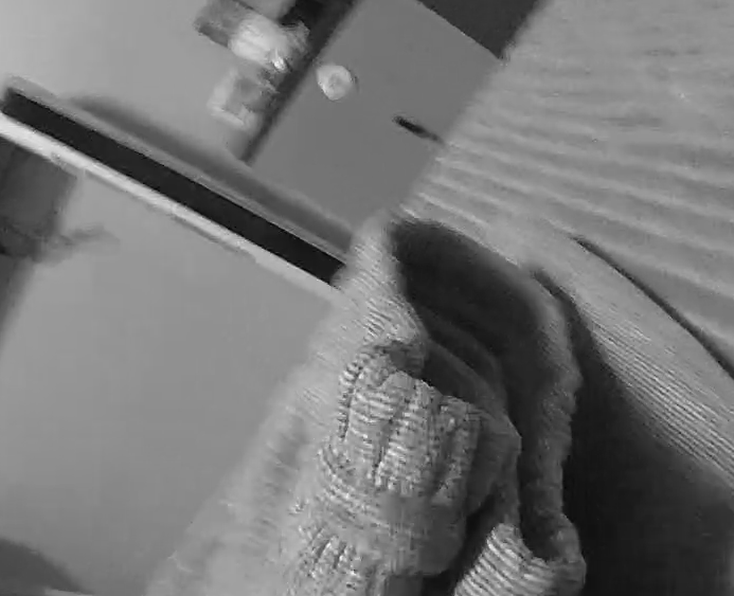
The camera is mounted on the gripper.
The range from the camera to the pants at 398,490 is 4.4 in.
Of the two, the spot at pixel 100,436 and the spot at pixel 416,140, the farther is the spot at pixel 100,436.
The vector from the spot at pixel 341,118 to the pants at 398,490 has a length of 51.3 in.
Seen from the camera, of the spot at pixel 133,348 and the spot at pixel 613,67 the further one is the spot at pixel 133,348.
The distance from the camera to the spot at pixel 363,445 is 4.5 in.
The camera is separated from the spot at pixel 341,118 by 53.8 in.
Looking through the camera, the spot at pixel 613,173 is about 12.1 in away.
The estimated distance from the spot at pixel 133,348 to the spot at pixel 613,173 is 65.6 in.
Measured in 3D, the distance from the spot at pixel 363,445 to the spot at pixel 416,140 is 52.1 in.
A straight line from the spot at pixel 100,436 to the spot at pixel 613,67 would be 68.9 in long.
